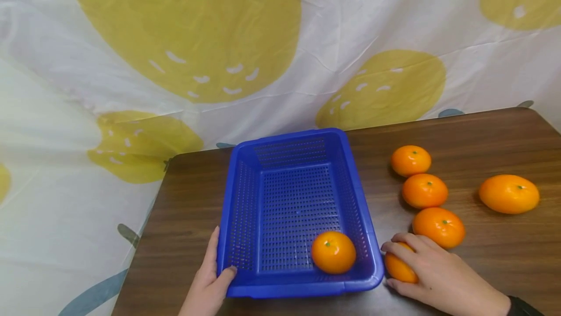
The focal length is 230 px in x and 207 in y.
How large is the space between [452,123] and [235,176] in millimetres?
566

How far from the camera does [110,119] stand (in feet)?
1.629

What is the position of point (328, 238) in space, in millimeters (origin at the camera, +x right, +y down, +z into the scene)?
(77, 152, 391)

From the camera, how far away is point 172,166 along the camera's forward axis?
2.300 feet

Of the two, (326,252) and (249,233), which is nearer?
(326,252)

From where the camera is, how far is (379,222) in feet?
1.533

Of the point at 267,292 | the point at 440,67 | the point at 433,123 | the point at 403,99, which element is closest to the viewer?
the point at 267,292

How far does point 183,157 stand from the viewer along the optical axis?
2.364 ft

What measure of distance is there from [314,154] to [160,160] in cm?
46.3

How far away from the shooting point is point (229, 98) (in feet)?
1.596

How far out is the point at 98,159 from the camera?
499 mm

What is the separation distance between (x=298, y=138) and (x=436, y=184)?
0.294 m

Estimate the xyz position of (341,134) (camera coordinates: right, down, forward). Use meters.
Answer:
(0.125, -0.059, 0.494)

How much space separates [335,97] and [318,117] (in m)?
0.088

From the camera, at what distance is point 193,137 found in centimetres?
61.6

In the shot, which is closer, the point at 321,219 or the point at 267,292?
the point at 267,292

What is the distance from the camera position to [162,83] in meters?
0.438

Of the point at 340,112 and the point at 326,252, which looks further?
the point at 340,112

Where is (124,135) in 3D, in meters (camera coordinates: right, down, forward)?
(-0.380, -0.062, 0.535)

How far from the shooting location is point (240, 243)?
439 mm

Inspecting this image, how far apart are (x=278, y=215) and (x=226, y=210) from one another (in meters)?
0.132

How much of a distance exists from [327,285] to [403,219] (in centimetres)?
23.3

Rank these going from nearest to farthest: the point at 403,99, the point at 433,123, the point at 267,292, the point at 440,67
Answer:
the point at 267,292 < the point at 440,67 < the point at 403,99 < the point at 433,123
